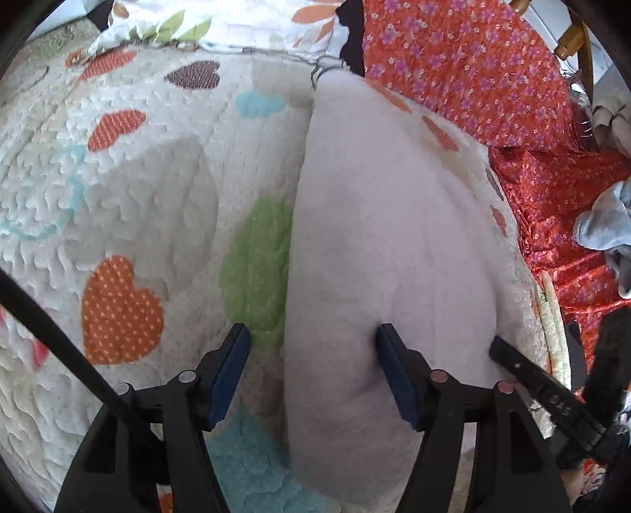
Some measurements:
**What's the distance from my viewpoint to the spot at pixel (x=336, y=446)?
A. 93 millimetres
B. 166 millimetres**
A.

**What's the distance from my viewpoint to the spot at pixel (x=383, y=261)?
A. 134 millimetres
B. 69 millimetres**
A.

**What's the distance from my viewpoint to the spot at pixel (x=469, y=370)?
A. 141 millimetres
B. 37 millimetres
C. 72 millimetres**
A.

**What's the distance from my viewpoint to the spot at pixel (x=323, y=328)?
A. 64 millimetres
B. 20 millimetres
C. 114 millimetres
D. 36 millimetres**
C.

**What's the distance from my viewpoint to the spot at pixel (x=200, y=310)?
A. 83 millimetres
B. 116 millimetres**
B.

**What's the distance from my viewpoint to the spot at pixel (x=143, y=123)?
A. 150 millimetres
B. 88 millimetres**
A.

